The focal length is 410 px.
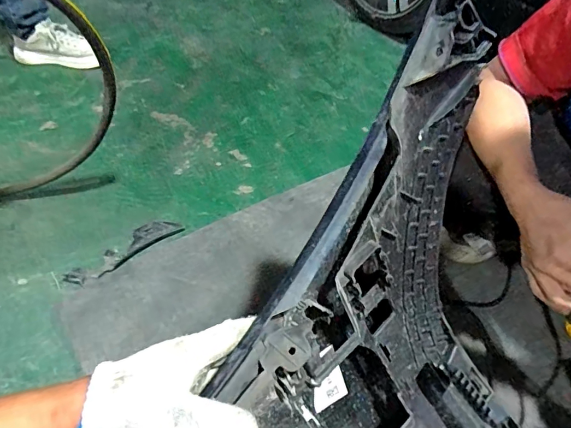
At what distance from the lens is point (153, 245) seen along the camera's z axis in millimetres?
912

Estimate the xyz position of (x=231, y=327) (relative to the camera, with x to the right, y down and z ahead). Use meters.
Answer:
(-0.048, 0.102, 0.371)

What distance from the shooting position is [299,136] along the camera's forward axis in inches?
49.18

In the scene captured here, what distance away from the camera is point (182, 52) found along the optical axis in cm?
148.6

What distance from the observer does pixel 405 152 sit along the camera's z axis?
1.280ft

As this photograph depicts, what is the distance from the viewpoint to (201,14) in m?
1.675

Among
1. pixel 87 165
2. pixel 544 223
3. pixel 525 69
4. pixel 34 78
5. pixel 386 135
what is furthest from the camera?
pixel 34 78

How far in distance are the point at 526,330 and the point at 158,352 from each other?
0.795 m

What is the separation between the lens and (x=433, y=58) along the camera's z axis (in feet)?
1.141

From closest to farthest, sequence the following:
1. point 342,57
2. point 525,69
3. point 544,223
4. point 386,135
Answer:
point 386,135, point 544,223, point 525,69, point 342,57

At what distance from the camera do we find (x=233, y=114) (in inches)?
50.72

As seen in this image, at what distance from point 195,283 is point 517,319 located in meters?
0.673

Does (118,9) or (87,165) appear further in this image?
(118,9)

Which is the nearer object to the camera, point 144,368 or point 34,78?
point 144,368

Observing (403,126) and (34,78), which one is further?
(34,78)

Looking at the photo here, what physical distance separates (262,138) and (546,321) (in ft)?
2.794

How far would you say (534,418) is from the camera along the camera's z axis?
72.8 cm

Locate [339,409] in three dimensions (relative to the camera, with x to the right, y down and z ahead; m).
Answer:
(0.065, 0.236, 0.499)

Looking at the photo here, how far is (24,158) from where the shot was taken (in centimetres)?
104.6

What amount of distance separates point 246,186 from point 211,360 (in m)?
0.762

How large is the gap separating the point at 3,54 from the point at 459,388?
158.7cm

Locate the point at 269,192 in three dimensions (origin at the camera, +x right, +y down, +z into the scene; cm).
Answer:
(-4.3, -5.6, 108.8)

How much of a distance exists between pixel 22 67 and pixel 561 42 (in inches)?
59.03
